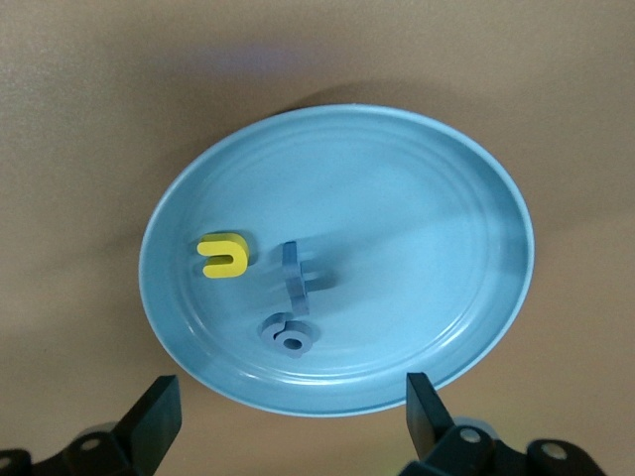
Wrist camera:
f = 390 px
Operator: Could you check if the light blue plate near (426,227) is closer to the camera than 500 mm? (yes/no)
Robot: yes
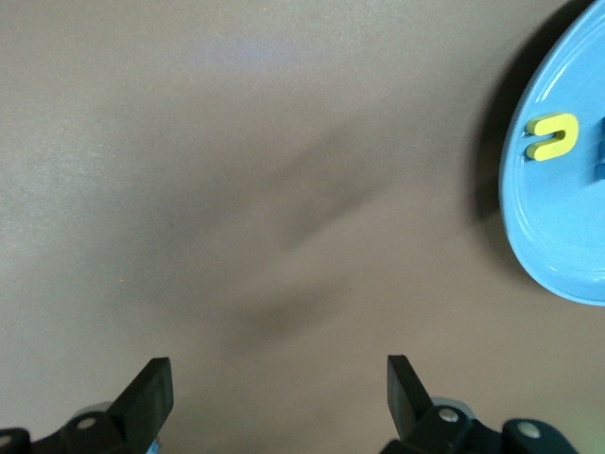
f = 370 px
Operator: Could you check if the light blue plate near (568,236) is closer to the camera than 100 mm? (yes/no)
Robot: no
